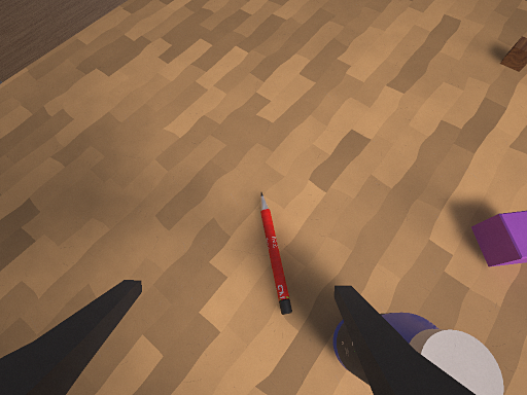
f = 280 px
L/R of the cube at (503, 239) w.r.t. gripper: right
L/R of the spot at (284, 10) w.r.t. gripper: right
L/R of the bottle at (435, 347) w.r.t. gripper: right
